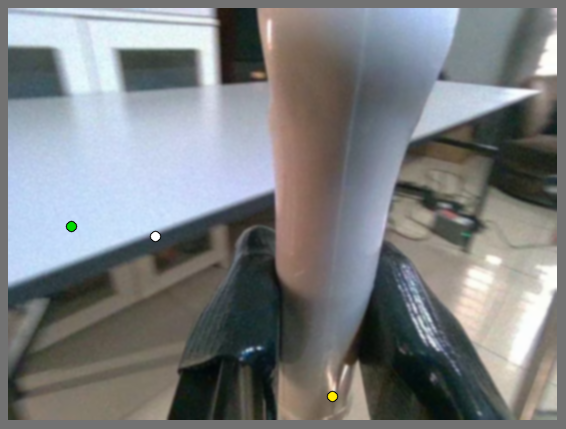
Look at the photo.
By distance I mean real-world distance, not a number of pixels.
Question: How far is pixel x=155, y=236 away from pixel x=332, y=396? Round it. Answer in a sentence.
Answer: distance from pixel x=155, y=236 to pixel x=332, y=396 is roughly 0.19 metres

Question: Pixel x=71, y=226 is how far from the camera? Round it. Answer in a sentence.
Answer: Pixel x=71, y=226 lies at roughly 0.24 metres from the camera.

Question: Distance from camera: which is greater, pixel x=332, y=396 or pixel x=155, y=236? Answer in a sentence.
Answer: In this photo, of pixel x=332, y=396 and pixel x=155, y=236, the more distant one is pixel x=155, y=236.

